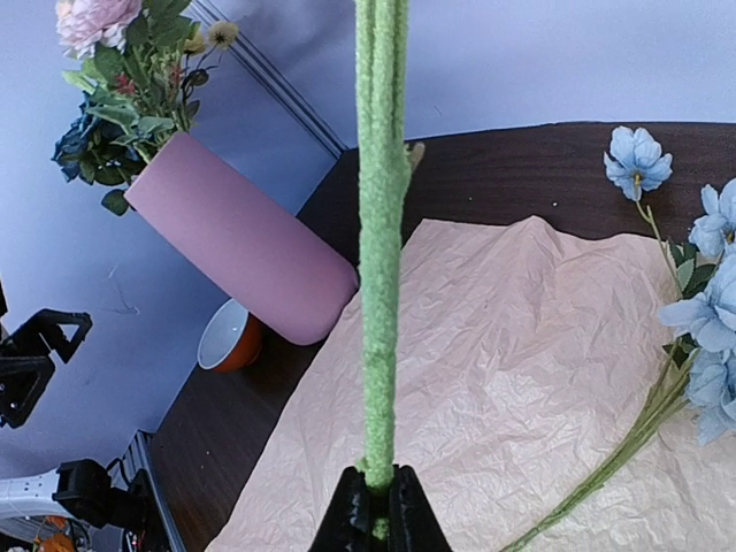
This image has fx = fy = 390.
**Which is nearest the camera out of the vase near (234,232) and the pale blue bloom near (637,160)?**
pale blue bloom

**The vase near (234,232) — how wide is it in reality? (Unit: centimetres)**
10.3

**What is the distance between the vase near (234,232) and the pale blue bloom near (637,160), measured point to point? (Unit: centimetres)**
36.6

